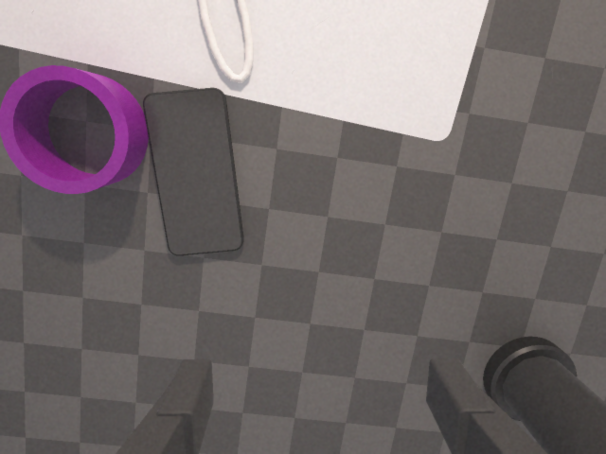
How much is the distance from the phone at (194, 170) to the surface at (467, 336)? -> 31.9 cm.
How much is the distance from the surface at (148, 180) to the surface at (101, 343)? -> 17.5 cm.
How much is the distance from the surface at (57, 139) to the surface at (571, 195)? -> 47.7 cm.
